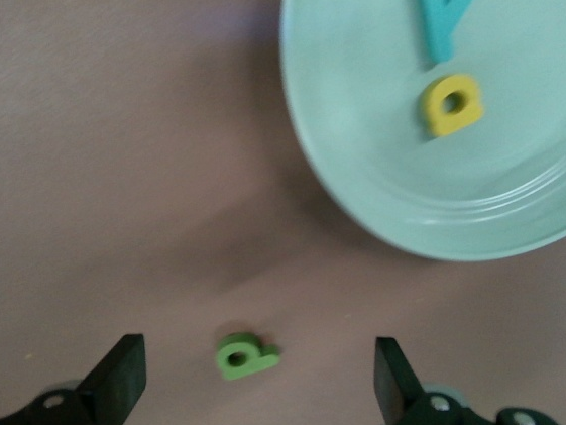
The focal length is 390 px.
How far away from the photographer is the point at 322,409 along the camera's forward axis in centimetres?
24.9

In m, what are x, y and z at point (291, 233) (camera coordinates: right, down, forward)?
(0.004, 0.011, 0.199)

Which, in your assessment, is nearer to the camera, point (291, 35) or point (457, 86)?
point (291, 35)

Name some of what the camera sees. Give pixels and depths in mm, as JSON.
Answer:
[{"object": "green plate", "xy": [367, 162], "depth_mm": 179}]

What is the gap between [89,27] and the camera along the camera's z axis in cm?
15.4

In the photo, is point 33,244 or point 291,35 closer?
point 291,35

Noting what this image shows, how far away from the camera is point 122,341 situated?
5.58 inches

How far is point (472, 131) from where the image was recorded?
0.608ft

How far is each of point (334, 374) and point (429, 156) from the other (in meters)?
0.14

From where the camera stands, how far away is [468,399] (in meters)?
0.26

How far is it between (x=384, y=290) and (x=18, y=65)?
0.20m

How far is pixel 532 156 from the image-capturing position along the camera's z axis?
7.66 inches

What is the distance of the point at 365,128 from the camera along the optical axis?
0.574ft

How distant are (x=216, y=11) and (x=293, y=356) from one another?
0.18 meters

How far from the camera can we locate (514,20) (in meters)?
0.17

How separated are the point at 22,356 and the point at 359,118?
0.686 feet

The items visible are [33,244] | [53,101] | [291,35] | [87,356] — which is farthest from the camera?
[87,356]

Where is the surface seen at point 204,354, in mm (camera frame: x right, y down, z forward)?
(-44, 80, 221)
